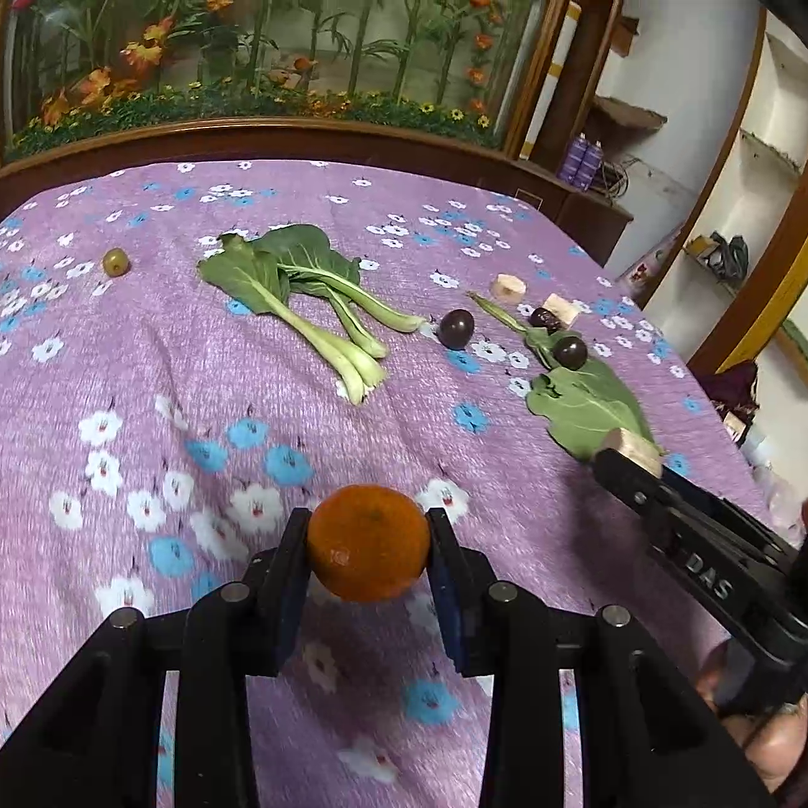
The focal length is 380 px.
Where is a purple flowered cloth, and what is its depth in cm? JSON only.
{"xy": [184, 373], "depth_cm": 19.8}
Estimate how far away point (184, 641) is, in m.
0.06
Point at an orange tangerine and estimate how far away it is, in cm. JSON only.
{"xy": [368, 542], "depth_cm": 9.6}
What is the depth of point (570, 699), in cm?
12.2
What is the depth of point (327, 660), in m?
0.13
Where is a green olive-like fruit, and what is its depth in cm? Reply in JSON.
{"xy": [116, 261], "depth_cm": 23.6}
